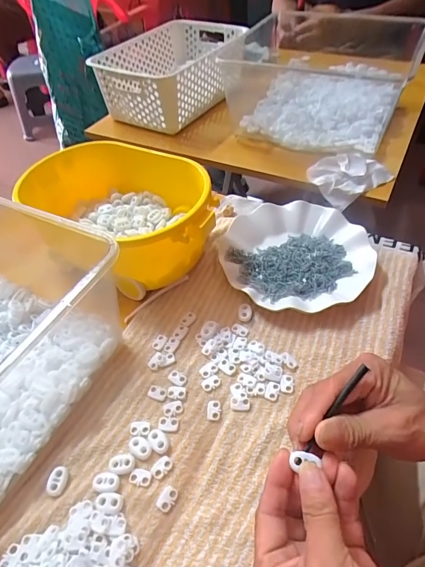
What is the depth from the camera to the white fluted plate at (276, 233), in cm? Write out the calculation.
Edges: (218, 257), (376, 257)
Actual span across the line of sight ~ 20.3 cm
Span in pixels = 376 - 218 = 158 px
Focal length ~ 370 px
Distance = focal length * actual span / span in pixels = 370 * 20.3 / 158 = 47.5 cm
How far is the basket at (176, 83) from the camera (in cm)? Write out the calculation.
Edges: (101, 93), (246, 28)
Actual span across the line of sight ~ 34.0 cm
Span in pixels = sqrt((246 - 101)**2 + (93 - 28)**2) = 159 px
Distance = focal length * actual span / span in pixels = 370 * 34.0 / 159 = 79.1 cm
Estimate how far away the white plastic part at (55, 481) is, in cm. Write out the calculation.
Edges: (63, 466), (51, 497)
Actual span across the line of sight ~ 2.8 cm
Span in pixels = sqrt((63 - 51)**2 + (497 - 466)**2) = 33 px
Distance = focal length * actual span / span in pixels = 370 * 2.8 / 33 = 31.4 cm
